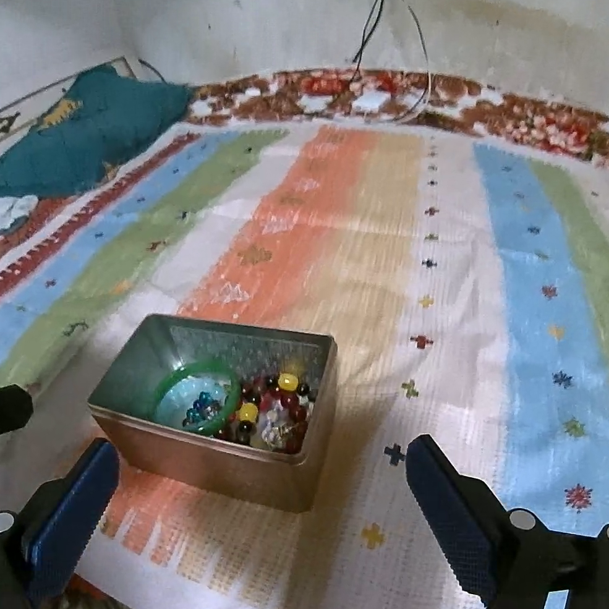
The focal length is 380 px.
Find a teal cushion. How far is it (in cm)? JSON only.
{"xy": [106, 117], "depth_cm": 77.8}
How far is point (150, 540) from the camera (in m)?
0.215
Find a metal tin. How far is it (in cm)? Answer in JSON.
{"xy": [164, 343], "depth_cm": 28.7}
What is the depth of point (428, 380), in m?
0.273
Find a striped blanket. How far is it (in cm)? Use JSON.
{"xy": [522, 307], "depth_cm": 31.2}
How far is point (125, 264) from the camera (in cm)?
45.1
